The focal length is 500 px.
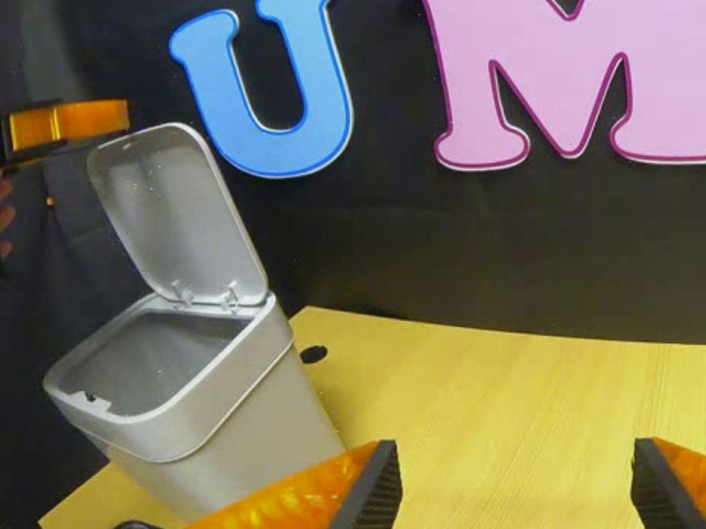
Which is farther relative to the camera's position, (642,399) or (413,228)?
(413,228)

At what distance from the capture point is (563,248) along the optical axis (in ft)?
1.92

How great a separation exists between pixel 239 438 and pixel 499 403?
0.37 metres

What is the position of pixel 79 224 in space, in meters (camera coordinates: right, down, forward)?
(-0.639, -0.091, 0.994)

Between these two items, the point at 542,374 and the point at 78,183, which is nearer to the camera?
the point at 542,374

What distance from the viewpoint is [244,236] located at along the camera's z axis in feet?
1.40

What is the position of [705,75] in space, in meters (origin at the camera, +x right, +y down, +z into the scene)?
(0.337, -0.218, 0.357)

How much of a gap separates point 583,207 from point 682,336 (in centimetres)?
27.5

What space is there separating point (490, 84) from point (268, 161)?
38.6cm

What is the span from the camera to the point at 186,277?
507 millimetres

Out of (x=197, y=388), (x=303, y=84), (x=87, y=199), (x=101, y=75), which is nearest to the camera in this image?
(x=197, y=388)

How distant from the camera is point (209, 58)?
0.69 metres

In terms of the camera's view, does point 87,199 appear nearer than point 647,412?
No

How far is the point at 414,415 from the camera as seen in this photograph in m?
0.65

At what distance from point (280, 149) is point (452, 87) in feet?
0.99

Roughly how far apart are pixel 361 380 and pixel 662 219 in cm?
51.6

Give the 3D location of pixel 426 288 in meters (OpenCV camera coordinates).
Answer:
(0.115, 0.043, 0.763)

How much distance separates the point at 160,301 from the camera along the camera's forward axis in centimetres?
54.5

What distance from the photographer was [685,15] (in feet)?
1.09

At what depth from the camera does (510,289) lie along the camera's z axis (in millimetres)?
677

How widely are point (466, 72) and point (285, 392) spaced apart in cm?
43.2

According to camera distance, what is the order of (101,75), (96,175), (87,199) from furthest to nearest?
(87,199)
(101,75)
(96,175)

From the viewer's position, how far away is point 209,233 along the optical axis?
0.44 m
